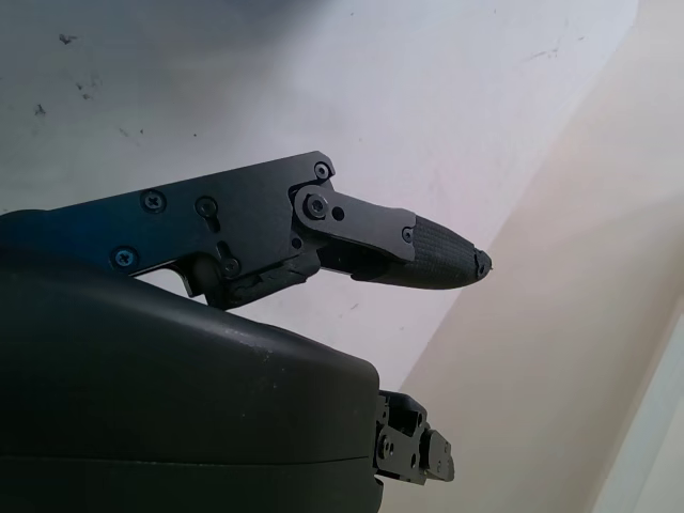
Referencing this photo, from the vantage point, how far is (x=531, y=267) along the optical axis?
568 mm

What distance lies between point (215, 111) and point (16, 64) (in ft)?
0.291

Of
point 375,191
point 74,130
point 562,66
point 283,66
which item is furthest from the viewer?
point 562,66

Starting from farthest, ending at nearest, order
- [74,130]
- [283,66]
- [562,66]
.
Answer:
[562,66]
[283,66]
[74,130]

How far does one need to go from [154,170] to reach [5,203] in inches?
2.53

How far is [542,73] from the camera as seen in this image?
51.7 cm

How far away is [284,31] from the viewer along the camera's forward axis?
24.9 centimetres

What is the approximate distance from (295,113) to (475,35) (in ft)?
0.743

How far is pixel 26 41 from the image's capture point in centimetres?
16.5

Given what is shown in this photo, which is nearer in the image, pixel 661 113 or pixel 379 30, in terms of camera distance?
pixel 379 30

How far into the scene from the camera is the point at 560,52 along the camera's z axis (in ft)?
1.757

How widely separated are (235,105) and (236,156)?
29 mm

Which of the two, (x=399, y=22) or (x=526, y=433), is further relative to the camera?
(x=526, y=433)

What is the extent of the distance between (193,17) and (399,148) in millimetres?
206

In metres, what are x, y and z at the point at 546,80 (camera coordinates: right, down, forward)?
(0.250, -0.226, 0.533)

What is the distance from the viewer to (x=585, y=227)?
55.9cm

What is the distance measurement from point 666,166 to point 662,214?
7.1cm

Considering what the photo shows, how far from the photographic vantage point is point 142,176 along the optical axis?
0.701ft

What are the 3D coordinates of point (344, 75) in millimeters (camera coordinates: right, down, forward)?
(-4, -129, 298)

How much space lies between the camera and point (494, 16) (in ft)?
1.334

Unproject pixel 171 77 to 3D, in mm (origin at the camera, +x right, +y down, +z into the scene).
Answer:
(-90, -90, 209)

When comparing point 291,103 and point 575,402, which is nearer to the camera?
point 291,103

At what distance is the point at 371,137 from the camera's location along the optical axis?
34.0 centimetres
